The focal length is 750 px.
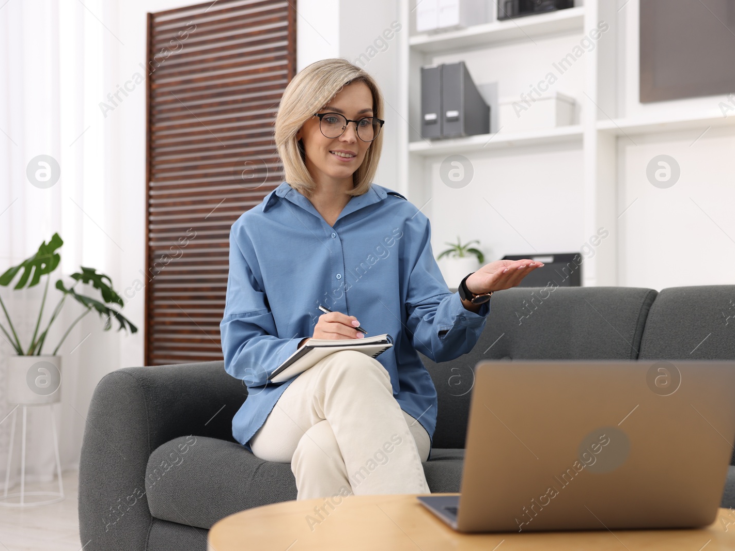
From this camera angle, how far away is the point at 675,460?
771 millimetres

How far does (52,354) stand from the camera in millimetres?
3382

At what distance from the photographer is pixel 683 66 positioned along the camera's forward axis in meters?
2.84

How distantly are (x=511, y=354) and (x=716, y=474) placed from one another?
112cm

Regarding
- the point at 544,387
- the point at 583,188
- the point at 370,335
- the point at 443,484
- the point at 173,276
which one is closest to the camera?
the point at 544,387

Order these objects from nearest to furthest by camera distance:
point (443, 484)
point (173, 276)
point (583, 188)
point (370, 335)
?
point (443, 484) → point (370, 335) → point (583, 188) → point (173, 276)

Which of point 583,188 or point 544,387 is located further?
point 583,188

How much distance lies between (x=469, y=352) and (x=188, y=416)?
723 millimetres

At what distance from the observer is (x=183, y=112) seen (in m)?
3.53

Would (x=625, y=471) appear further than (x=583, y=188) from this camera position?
No

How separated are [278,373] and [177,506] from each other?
38 centimetres

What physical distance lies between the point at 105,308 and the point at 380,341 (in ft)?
7.22

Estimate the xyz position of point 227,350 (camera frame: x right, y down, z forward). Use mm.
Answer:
(-306, 164, 1622)

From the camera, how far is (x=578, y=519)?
2.58ft

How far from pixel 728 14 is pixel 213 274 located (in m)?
2.35

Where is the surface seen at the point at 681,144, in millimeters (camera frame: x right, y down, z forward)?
(1221, -511, 2929)

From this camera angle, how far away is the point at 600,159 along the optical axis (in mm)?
2910

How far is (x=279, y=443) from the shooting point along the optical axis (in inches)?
58.8

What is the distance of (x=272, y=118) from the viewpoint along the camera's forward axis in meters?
3.30

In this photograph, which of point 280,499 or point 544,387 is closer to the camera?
point 544,387

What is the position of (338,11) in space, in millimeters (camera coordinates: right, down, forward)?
(-121, -1084, 3063)

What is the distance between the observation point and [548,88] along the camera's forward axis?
125 inches

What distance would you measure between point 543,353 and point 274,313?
682mm
